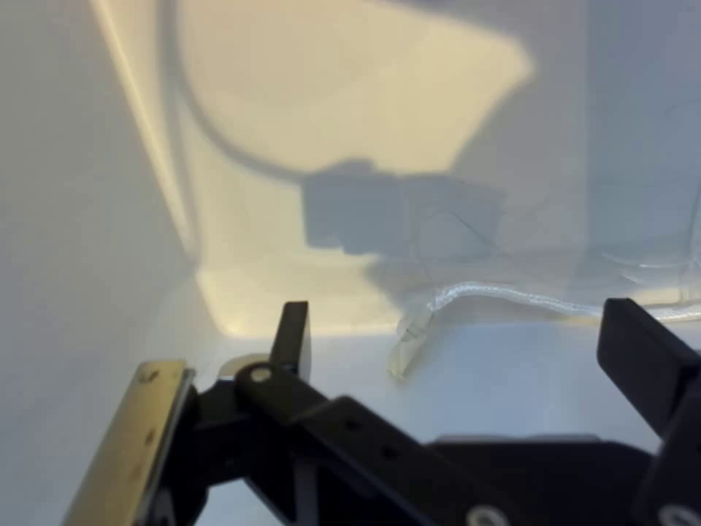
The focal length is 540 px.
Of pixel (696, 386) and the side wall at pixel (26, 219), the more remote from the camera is the side wall at pixel (26, 219).
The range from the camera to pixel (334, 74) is 20.2 cm.
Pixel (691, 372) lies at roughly 11.7 cm from the camera.
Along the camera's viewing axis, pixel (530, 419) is 20.4 cm out.
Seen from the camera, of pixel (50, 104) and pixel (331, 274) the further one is pixel (331, 274).
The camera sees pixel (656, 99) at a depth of 18.4 cm.
